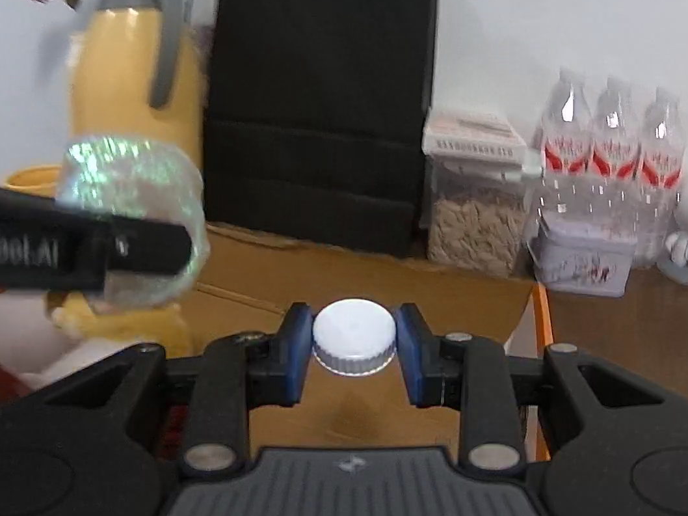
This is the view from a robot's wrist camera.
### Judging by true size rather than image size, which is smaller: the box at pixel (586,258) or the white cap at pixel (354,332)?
the white cap

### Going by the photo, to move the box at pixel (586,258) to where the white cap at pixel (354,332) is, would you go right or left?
left

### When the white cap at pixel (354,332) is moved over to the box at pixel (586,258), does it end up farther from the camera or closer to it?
farther

